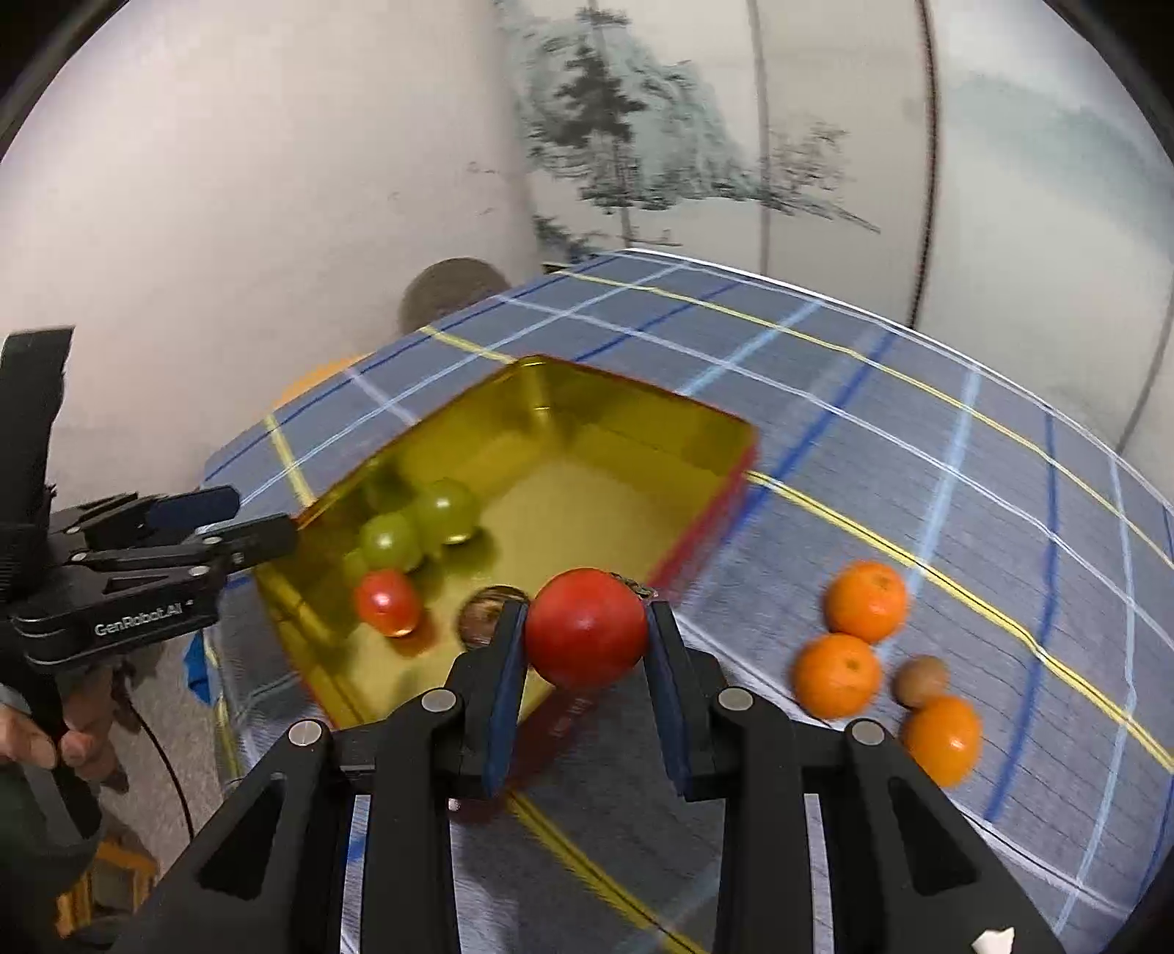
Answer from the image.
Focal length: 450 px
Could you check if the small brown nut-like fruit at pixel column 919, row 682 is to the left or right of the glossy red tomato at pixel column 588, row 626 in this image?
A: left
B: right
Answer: B
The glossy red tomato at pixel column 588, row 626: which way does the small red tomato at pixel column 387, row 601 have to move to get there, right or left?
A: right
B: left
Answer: A
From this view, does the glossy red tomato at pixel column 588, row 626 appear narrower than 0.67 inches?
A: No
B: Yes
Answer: A
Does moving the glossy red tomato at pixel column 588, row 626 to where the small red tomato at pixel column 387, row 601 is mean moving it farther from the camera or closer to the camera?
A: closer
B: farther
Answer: B
